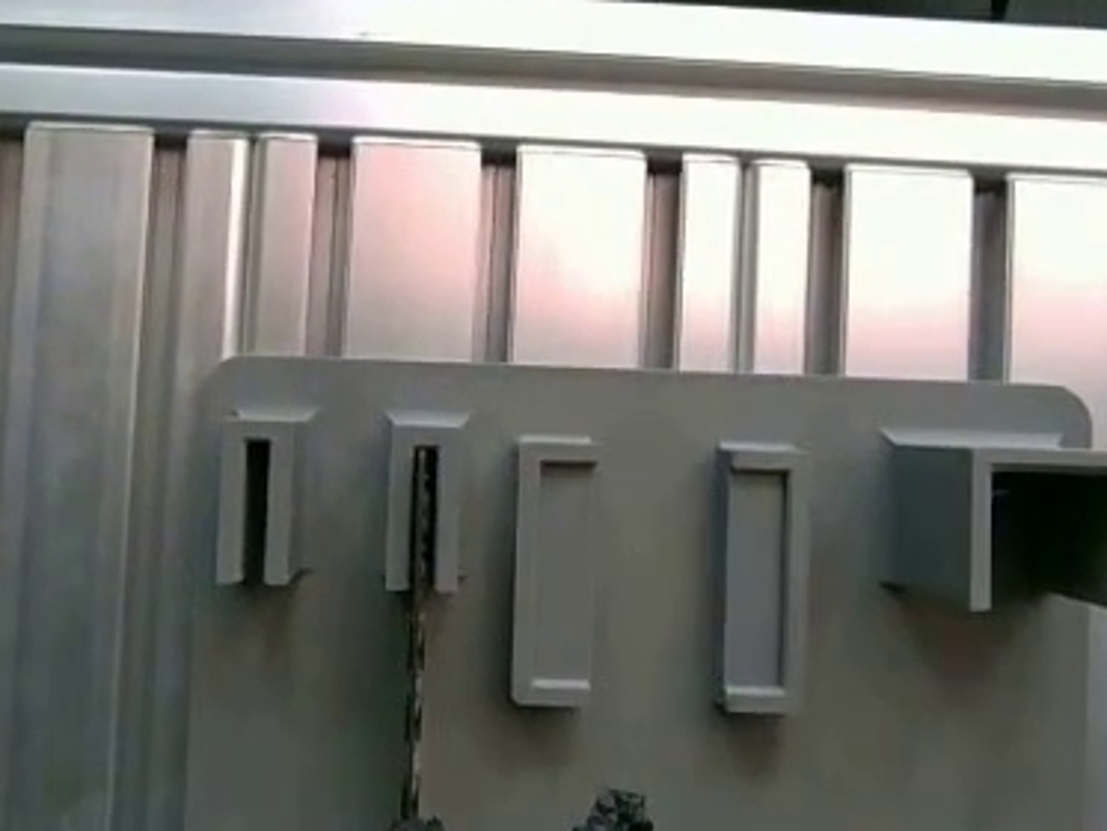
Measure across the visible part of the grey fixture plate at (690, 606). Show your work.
Real size ≈ 20.7 cm
Opposite edges: (192, 699), (1085, 714)
Size in the image = √((1085 - 192)² + (714 - 699)²) = 893 px
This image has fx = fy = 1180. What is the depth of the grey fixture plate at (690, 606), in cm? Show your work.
Depth = focal length × real size / size in the image = 1180 × 20.7 / 893 = 27.4 cm
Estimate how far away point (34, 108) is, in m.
0.282
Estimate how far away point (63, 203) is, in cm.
28.2
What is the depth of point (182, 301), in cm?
28.1
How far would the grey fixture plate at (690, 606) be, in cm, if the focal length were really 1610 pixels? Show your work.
Depth = focal length × real size / size in the image = 1610 × 20.7 / 893 = 37.3 cm
